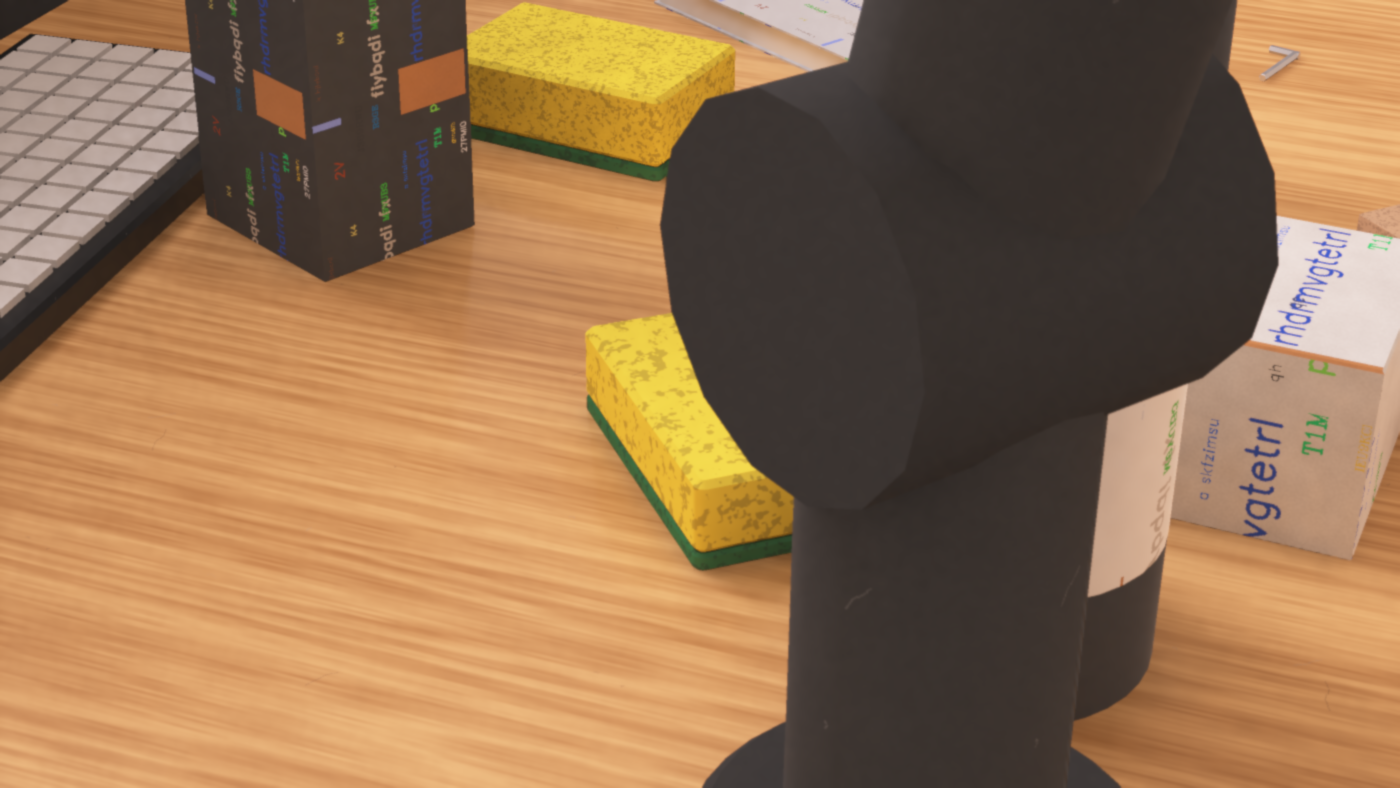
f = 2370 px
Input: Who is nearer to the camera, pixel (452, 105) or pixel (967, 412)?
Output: pixel (967, 412)
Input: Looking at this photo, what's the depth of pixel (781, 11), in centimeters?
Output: 104
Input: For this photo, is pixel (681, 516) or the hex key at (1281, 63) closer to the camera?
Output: pixel (681, 516)
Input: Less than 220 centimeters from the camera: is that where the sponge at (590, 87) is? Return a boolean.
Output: true
